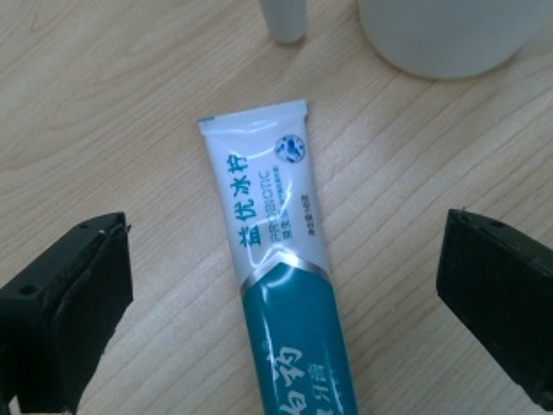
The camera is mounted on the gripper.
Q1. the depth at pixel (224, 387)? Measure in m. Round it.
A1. 0.16 meters

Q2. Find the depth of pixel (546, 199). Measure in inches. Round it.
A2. 6 inches

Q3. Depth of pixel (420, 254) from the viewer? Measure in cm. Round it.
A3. 16 centimeters

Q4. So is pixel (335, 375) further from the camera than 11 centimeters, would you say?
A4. Yes

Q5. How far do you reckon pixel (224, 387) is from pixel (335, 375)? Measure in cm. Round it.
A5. 5 centimeters

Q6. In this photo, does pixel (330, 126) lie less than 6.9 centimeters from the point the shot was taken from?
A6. No

